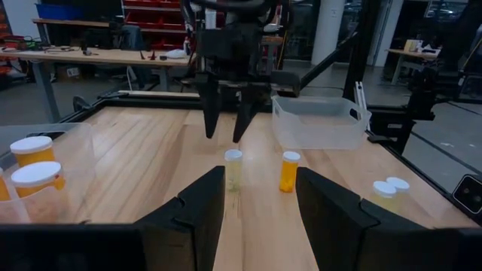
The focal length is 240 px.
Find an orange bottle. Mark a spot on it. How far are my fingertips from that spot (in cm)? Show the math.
Where the fingertips would meet: pixel (265, 180), depth ≈ 11.0 cm
Orange bottle: pixel (290, 172), depth ≈ 37.6 cm
Ahead = object depth - fingertip depth = 37.6 - 11.0 = 26.6 cm
Right of the fingertips ≈ 6.3 cm
Down from the fingertips ≈ 3.5 cm
Total distance = √(ahead² + right² + down²) = √(26.6² + 6.3² + 3.5²) = 27.6 cm
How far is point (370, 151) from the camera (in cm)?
53.9
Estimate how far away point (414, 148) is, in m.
2.252
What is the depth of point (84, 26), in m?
2.905
